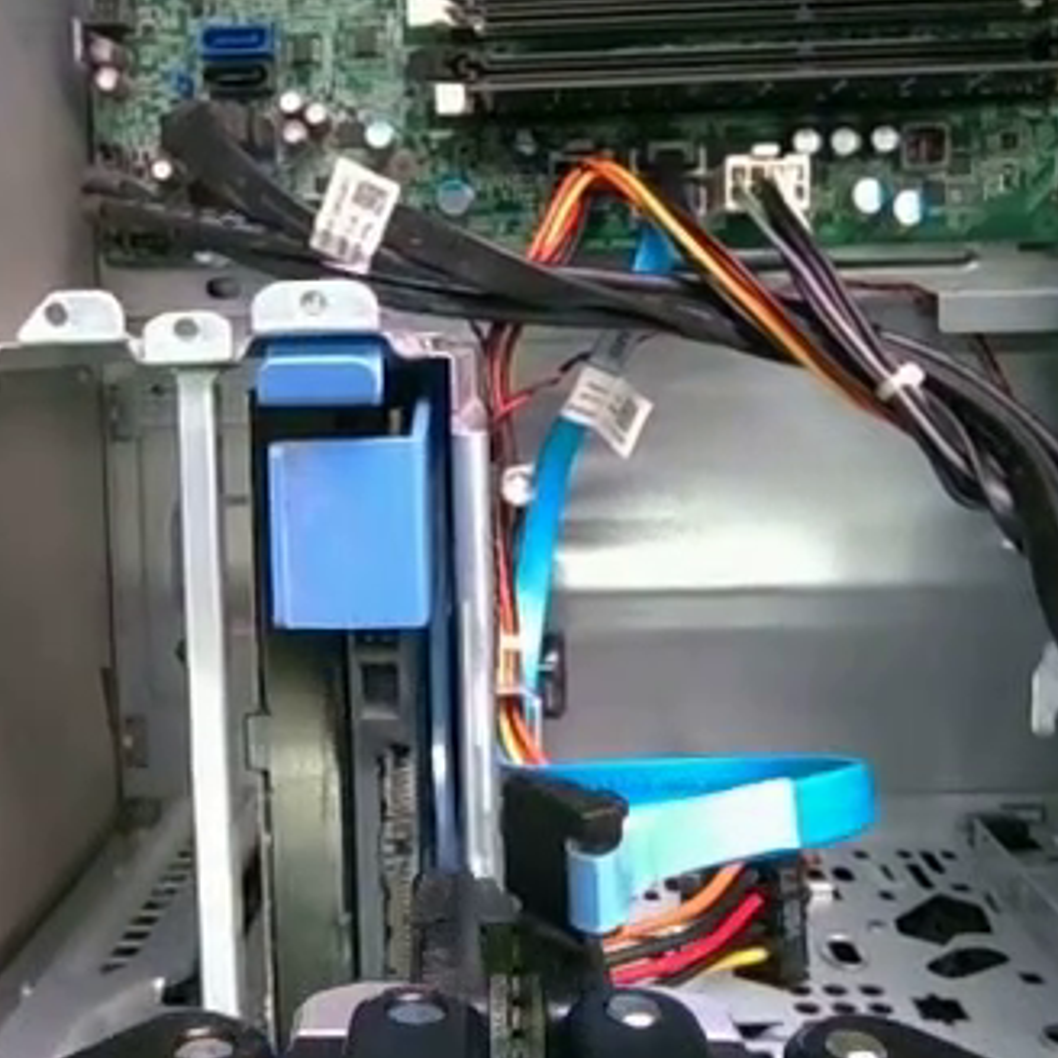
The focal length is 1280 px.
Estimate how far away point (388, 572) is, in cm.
17.6
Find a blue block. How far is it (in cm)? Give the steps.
Location: (346, 498)
Edge pixels: (351, 440), (351, 627)
Apparent size = 627 - 440 = 187 px
True size ≈ 2.6 cm
Depth = focal length · true size / apparent size = 1280 · 2.6 / 187 = 17.8 cm
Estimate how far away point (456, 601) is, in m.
0.19
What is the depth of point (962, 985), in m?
0.25
